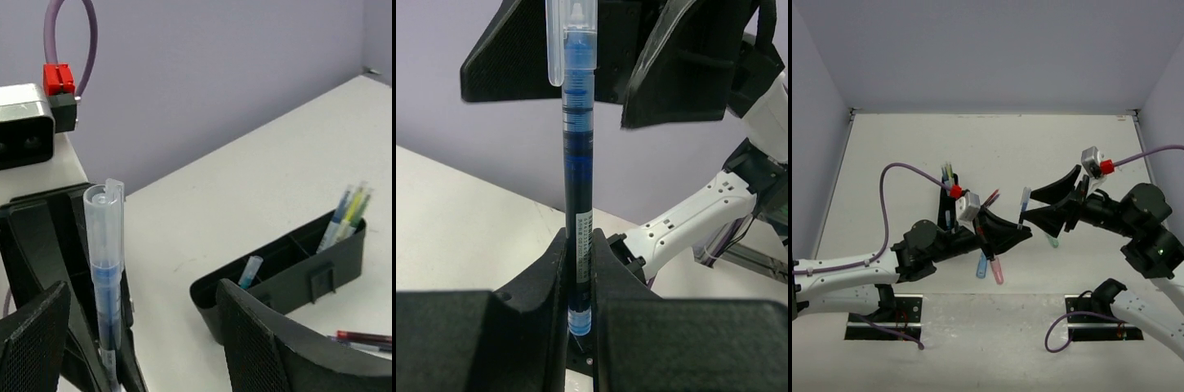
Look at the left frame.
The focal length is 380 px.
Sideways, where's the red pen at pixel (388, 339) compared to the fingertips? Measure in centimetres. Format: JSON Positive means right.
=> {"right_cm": 29.5}
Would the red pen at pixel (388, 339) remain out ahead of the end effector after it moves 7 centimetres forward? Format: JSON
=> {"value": true}
